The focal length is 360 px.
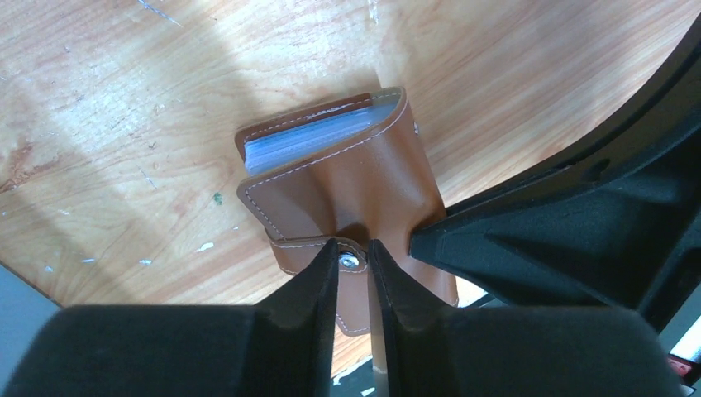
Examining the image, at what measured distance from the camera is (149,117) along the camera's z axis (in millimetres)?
130

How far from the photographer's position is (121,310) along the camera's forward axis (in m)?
0.034

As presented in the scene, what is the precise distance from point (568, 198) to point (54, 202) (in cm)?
18.0

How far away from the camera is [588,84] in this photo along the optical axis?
18.9 centimetres

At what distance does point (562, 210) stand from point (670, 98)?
0.040 metres

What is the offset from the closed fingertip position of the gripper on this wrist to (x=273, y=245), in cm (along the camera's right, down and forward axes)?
(-3.5, 0.0, 0.3)

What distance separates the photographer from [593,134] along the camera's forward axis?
11.9 cm

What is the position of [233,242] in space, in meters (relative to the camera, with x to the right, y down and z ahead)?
(-0.058, 0.019, 0.167)

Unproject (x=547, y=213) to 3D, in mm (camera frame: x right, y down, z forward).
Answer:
(63, 4, 118)

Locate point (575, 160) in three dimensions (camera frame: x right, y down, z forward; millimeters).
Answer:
(72, -14, 117)

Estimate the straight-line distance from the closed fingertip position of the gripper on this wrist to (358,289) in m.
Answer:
0.022

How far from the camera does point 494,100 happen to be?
0.574 feet

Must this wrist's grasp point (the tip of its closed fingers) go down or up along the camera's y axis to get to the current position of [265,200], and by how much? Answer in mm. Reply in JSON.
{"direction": "up", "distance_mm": 19}

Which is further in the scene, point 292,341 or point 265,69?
point 265,69

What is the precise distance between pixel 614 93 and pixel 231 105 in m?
0.204

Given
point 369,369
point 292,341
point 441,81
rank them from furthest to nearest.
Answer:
point 369,369
point 441,81
point 292,341

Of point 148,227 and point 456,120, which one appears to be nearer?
point 148,227

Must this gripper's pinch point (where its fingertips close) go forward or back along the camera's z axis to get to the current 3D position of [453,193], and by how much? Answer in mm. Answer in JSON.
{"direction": "forward", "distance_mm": 47}

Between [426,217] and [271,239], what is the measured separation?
0.215ft

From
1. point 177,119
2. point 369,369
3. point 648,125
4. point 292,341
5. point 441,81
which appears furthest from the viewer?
point 369,369

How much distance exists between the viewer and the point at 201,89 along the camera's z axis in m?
0.131

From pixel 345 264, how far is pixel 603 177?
0.309 feet

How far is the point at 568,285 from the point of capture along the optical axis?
129 millimetres

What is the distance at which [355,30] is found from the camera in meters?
0.138

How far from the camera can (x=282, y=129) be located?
0.480 feet

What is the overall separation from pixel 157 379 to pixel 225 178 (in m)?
0.130

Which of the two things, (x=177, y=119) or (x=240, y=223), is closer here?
(x=177, y=119)
